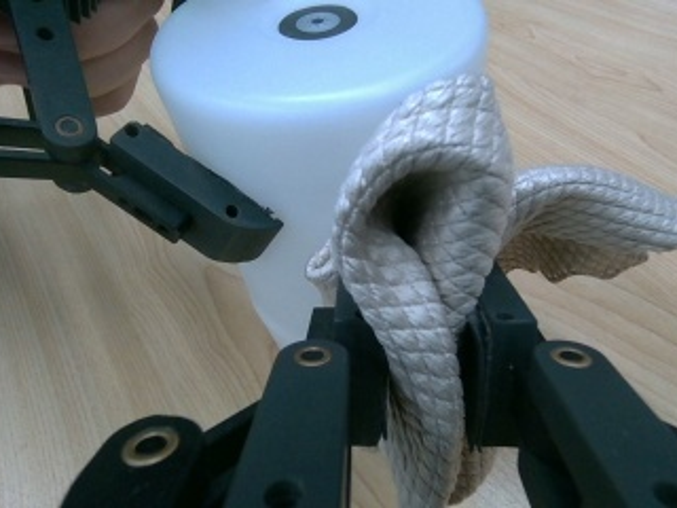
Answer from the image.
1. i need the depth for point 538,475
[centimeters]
Point 538,475 has a depth from the camera of 6.5 cm.
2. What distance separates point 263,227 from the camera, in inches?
The depth of point 263,227 is 4.3 in.
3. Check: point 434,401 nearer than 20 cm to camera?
Yes.
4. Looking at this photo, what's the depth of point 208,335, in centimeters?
Seen from the camera, point 208,335 lies at a depth of 20.0 cm.
